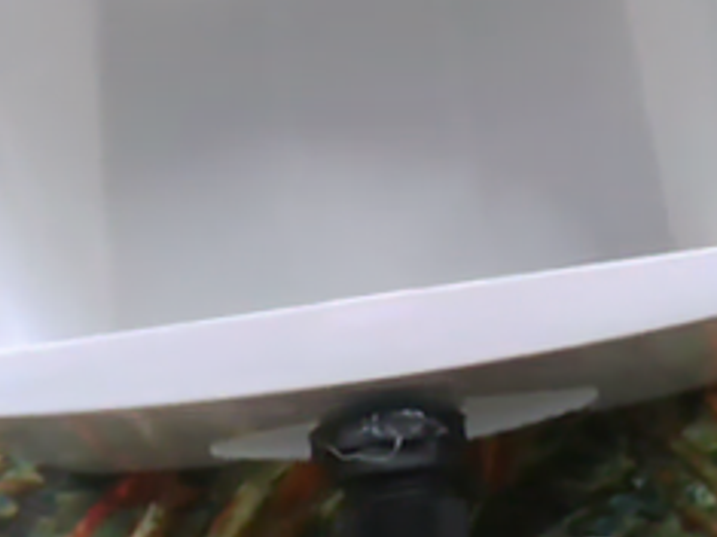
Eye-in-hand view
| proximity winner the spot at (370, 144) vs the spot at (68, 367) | spot at (68, 367) |
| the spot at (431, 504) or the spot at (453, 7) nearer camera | spot at (431, 504) |
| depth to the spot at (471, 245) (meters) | 0.342 |
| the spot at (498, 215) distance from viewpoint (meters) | 0.344 |
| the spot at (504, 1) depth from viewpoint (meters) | 0.359 |
